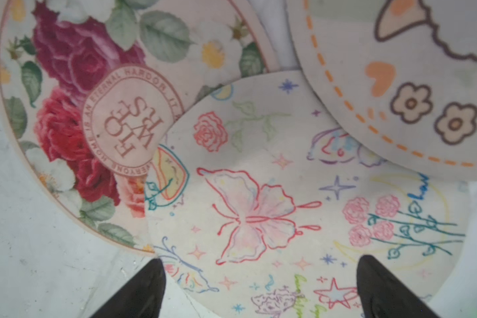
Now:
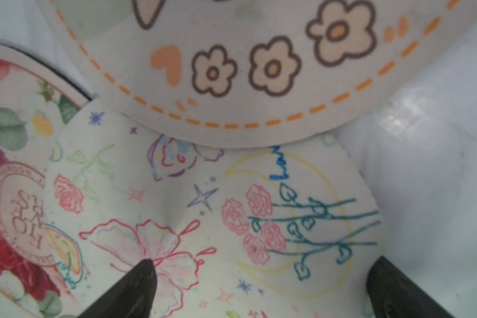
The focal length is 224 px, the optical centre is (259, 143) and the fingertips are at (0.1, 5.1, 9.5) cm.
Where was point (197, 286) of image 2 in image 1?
[282, 249]
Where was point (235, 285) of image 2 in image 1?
[319, 257]
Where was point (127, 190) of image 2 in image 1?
[276, 155]
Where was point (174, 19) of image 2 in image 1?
[406, 47]
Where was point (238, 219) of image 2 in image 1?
[357, 213]
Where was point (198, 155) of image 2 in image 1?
[357, 157]
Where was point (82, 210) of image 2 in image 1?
[216, 151]
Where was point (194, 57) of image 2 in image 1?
[403, 84]
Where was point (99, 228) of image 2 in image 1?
[223, 172]
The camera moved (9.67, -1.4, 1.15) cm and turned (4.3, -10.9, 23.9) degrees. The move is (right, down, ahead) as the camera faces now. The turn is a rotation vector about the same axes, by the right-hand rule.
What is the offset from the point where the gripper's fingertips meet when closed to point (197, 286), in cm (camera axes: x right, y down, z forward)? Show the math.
Match in image 1: (282, 249)
Lens distortion: small
Without the rotation = (282, 249) rotated by (-4.3, 10.9, -23.9) degrees = (377, 247)
Parallax in x = 377 - 197 = 180 px
Pixels from centre = 377 - 259 = 118 px
Depth = (focal length * move right - pixels from centre * move ahead) / parallax = (224 * 9.67 - 118 * 1.15) / 180 = (2166.08 - 135.7) / 180 = 2030.38 / 180 = 11.3 cm
Right of the camera ~ -3.2 cm
Down from the camera ~ 6.8 cm
From the fingertips = (right, down, depth) - fingertips = (-3.2, 6.8, 11.3) - (0.1, 5.1, 9.5) = (-3.3, 1.7, 1.8) cm
Would the fingertips close on that exact spot? no
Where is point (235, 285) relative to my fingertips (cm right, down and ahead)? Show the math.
Match in image 1: (319, 257)
Lens distortion: small
Without the rotation = (319, 257) rotated by (-4.3, 10.9, -23.9) degrees = (422, 242)
Parallax in x = 422 - 235 = 187 px
Pixels from centre = 422 - 259 = 163 px
Depth = (focal length * move right - pixels from centre * move ahead) / parallax = (224 * 9.67 - 163 * 1.15) / 187 = (2166.08 - 187.45) / 187 = 1978.63 / 187 = 10.6 cm
Right of the camera ~ -1.1 cm
Down from the camera ~ 6.3 cm
From the fingertips = (right, down, depth) - fingertips = (-1.1, 6.3, 10.6) - (0.1, 5.1, 9.5) = (-1.2, 1.2, 1.1) cm
Would the fingertips close on that exact spot? maybe
